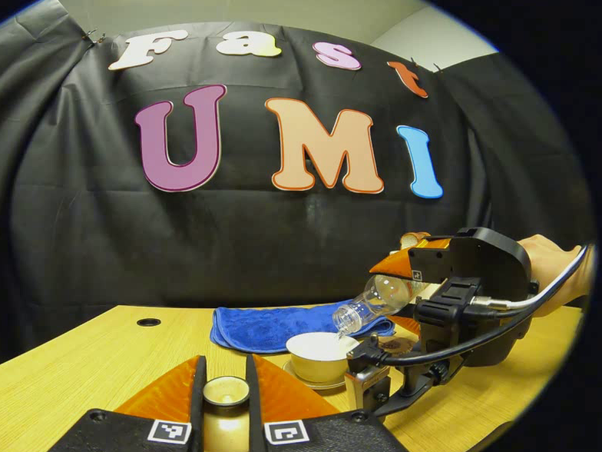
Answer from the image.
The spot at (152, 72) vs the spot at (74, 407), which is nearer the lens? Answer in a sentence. The closer one is the spot at (74, 407).
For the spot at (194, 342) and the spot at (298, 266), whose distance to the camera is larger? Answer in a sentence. The farther one is the spot at (298, 266).
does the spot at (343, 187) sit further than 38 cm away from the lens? Yes.
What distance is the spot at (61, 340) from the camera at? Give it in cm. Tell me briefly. Maybe 20.9 cm.
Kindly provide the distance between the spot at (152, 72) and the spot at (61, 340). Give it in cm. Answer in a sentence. My estimate is 88.5 cm.
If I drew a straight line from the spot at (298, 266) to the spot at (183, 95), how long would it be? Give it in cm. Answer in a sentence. I'd say 64.5 cm.
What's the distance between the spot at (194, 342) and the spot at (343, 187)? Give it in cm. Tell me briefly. Looks like 56.0 cm.
